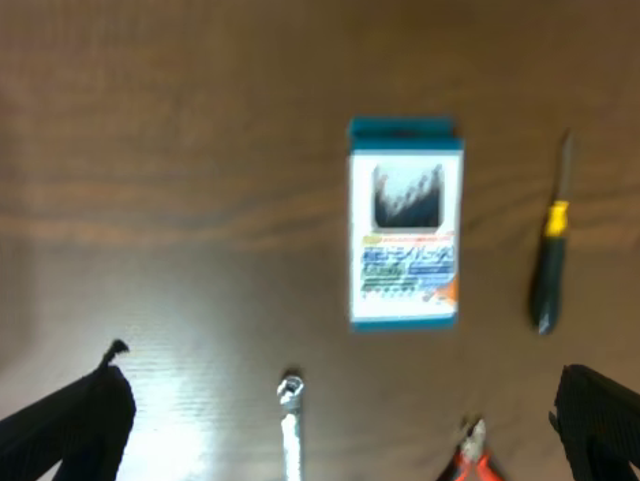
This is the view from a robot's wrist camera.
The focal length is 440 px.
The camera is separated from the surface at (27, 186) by 304 millimeters.
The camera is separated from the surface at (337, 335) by 334 millimeters.
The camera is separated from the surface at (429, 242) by 306 millimeters.
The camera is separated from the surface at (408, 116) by 317 millimeters.
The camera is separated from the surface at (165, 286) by 319 millimeters.
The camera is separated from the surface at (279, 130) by 311 millimeters.
